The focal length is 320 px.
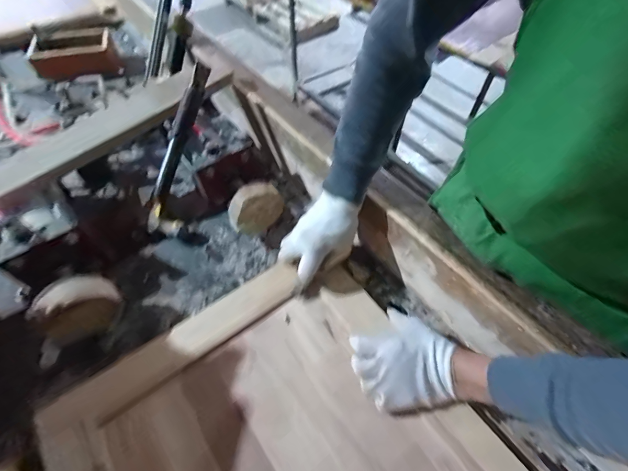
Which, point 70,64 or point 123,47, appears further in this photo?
point 123,47

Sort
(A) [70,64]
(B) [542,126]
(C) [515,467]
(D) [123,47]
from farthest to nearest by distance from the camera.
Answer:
1. (D) [123,47]
2. (A) [70,64]
3. (C) [515,467]
4. (B) [542,126]

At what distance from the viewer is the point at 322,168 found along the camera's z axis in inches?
21.72

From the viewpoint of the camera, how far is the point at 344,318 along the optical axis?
465 mm

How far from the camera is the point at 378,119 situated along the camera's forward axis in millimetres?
377

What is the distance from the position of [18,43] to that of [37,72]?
0.192 meters

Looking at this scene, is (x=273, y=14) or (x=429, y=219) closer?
(x=429, y=219)

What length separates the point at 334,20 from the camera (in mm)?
2399

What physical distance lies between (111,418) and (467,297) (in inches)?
18.36

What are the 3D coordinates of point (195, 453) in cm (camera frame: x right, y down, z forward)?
(-14.0, 25.9, 37.6)

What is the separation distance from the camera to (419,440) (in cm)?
39.0

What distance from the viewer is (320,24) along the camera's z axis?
2.338 metres

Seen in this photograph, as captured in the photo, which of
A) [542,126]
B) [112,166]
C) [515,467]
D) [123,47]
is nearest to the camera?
[542,126]

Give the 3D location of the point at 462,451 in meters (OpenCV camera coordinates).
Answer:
(0.179, 0.260, 0.384)

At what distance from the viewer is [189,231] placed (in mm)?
572

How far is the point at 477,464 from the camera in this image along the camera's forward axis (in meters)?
0.377

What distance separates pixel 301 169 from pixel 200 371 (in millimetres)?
372

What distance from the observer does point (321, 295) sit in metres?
0.488

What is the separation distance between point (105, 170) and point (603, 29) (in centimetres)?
74.9

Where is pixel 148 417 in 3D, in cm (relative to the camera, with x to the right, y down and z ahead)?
(-20.3, 22.4, 39.1)

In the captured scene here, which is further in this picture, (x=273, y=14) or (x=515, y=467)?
(x=273, y=14)

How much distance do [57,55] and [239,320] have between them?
2.713 feet

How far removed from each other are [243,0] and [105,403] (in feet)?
8.771
